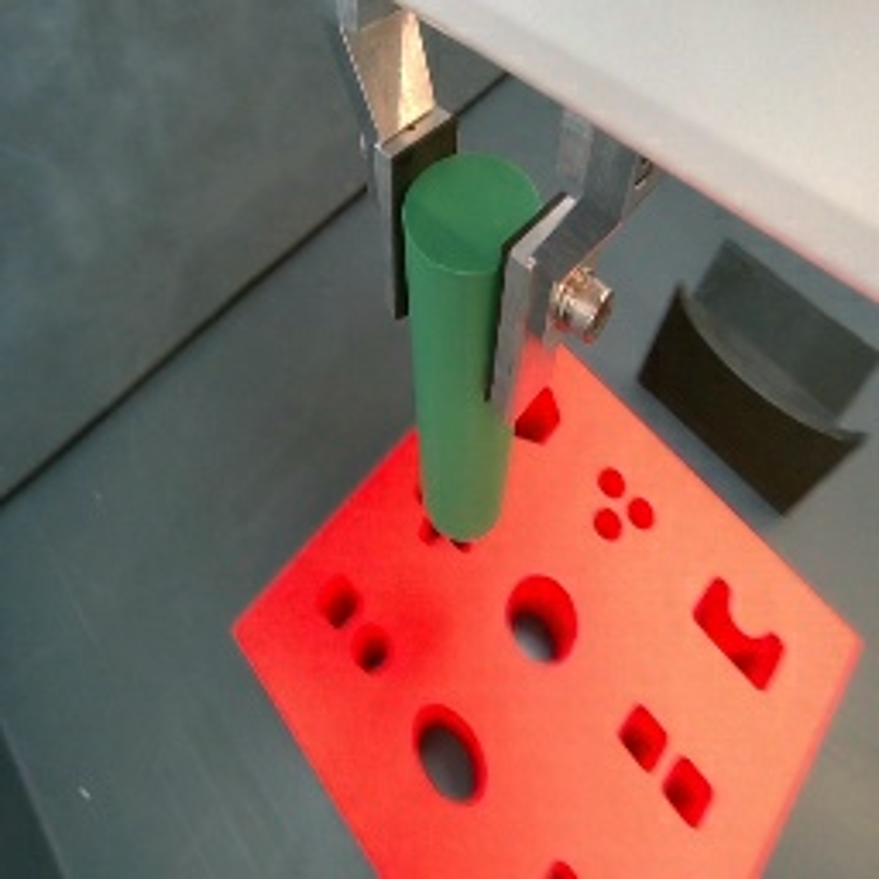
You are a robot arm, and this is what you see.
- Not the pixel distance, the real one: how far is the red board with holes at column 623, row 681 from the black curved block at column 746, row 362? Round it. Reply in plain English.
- It's about 0.23 meters.
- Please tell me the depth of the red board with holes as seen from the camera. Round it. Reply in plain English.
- 0.26 meters from the camera.
